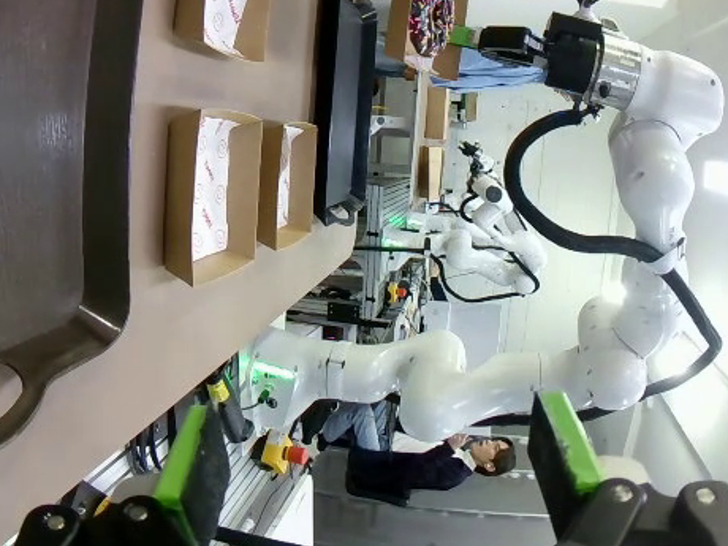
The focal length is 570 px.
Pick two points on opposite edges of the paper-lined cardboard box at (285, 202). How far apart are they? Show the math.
Physical size ≈ 15.0 cm
Endpoints: (283, 248), (291, 123)
Apparent size = √((291 − 283)² + (248 − 123)²) = 125 px
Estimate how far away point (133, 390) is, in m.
0.41
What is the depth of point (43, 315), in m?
0.29
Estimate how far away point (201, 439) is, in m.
0.11
